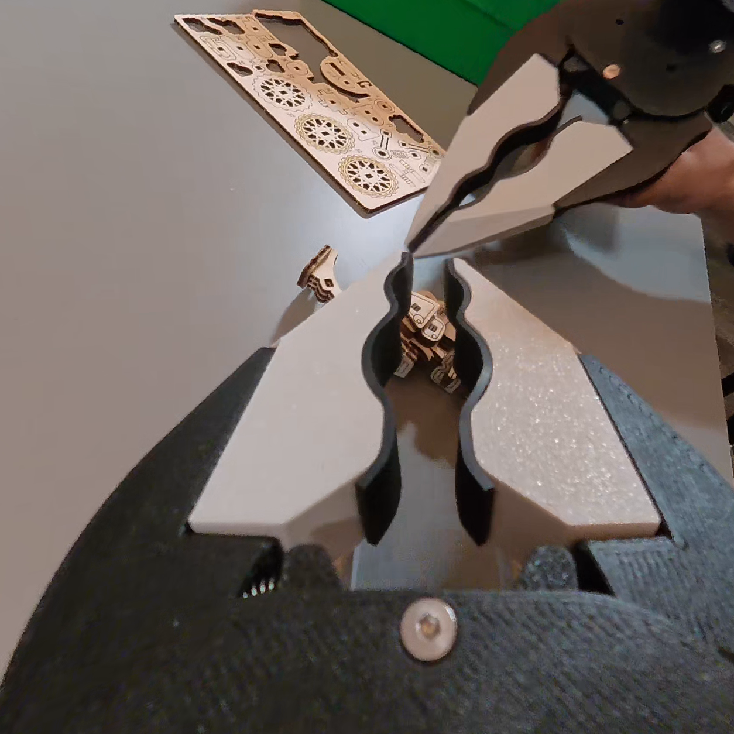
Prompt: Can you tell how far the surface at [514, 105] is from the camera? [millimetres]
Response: Approximately 185 millimetres

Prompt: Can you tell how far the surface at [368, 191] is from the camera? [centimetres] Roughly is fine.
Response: Approximately 24 centimetres

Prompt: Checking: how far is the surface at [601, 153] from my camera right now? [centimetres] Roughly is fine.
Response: Approximately 17 centimetres

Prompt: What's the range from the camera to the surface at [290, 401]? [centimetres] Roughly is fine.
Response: Approximately 9 centimetres

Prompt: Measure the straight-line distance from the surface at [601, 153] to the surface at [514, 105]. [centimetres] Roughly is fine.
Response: Approximately 4 centimetres

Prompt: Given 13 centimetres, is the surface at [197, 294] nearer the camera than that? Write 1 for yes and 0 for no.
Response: 0

